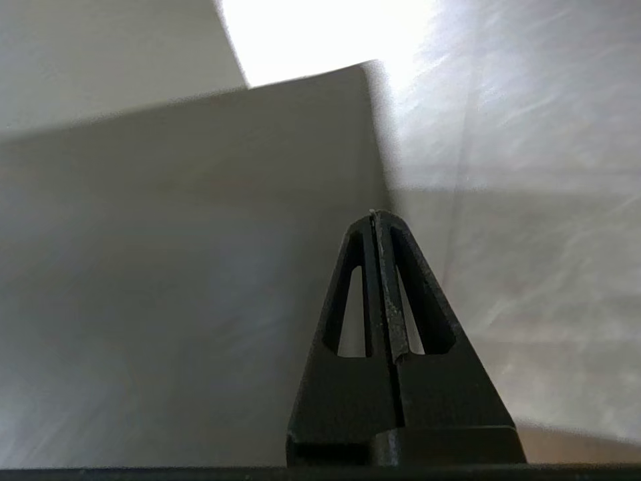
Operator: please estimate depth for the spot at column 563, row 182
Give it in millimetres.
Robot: 959 millimetres
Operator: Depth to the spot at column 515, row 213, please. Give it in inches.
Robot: 36.8 inches
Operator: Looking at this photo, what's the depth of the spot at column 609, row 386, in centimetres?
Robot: 66.2 centimetres
